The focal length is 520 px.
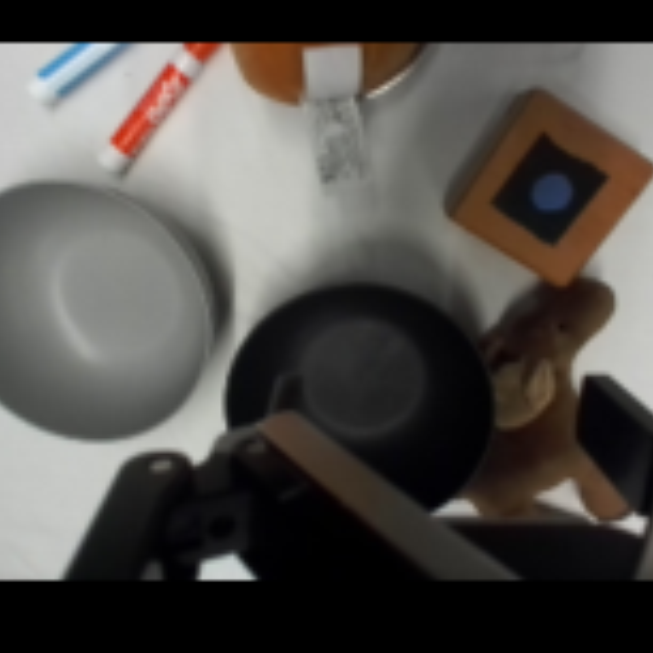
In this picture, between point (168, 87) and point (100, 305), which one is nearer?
point (168, 87)

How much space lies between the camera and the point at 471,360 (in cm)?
32.3

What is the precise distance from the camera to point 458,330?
30.8 cm

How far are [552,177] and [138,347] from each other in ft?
1.003

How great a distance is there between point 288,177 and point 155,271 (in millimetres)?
116

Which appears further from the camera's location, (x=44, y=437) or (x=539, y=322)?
(x=44, y=437)

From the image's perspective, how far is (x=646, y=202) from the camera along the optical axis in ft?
1.086

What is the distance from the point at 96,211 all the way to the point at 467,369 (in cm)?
26.9

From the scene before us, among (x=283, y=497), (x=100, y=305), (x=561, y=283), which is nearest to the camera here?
(x=283, y=497)

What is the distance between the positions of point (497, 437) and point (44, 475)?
0.367m

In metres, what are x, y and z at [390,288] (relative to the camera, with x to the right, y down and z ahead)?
(0.038, -0.023, 0.307)

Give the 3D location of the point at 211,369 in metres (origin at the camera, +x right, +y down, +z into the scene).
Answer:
(-0.088, 0.032, 0.396)

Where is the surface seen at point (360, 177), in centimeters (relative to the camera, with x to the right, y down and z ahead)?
(1.6, -6.8, 23.2)

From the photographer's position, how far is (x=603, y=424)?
131 mm

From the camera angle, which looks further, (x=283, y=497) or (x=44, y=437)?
(x=44, y=437)

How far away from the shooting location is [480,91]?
0.319 m

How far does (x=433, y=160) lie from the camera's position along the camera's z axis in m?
0.335

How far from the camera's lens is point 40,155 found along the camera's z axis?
35.7 centimetres

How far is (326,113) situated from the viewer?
0.794 ft

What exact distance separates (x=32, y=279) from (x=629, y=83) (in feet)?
1.360

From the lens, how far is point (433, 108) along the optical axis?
0.325m

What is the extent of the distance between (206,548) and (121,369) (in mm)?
318

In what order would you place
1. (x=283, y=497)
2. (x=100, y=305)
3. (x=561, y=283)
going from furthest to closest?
1. (x=100, y=305)
2. (x=561, y=283)
3. (x=283, y=497)
